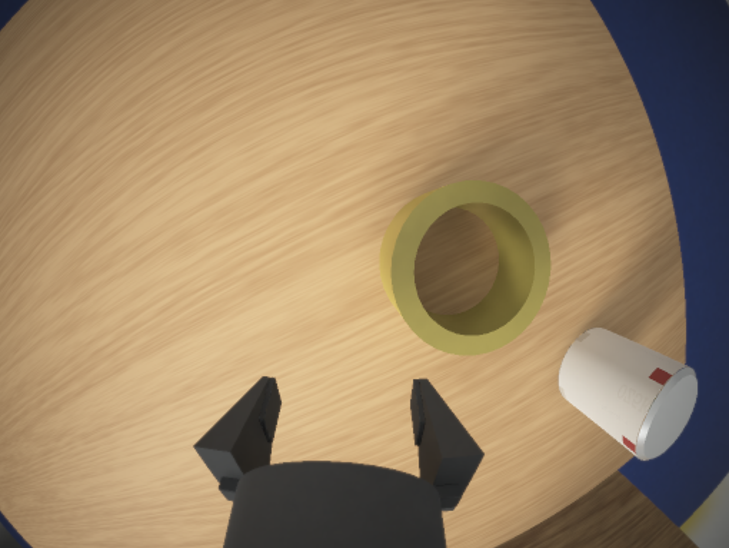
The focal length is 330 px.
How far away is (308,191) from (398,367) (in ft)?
0.452

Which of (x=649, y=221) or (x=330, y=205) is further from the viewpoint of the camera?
(x=649, y=221)

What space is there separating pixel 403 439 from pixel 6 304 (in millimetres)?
415

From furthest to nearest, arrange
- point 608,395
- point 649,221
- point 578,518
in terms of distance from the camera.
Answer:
point 578,518 > point 649,221 > point 608,395

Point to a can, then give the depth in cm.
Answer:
(628, 391), 16.2 cm

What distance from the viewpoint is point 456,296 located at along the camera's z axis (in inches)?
8.98

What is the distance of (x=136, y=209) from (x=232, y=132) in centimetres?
9.1

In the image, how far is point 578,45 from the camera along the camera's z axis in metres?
0.207

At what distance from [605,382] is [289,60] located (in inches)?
12.64

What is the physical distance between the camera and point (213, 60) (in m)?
0.189

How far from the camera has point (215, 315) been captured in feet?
0.706

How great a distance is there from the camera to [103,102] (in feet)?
0.600

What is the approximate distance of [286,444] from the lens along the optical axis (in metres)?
0.233

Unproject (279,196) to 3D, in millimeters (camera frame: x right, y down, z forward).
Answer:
(-56, -51, 209)

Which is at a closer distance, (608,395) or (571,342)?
(608,395)

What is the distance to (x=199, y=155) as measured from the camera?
199mm

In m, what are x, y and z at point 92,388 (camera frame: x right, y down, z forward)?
(-0.246, 0.098, 0.213)

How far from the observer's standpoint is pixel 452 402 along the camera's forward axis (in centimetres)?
24.0
